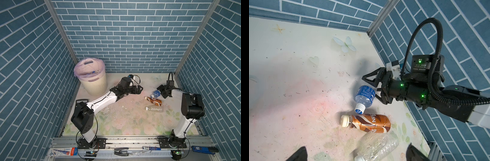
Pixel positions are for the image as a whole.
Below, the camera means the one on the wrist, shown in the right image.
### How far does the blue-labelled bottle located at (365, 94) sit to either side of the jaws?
right 3.3 centimetres

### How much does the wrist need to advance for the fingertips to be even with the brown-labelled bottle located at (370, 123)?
18.5 centimetres

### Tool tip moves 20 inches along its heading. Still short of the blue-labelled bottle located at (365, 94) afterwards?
no

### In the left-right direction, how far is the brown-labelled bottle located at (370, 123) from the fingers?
right 4.9 centimetres

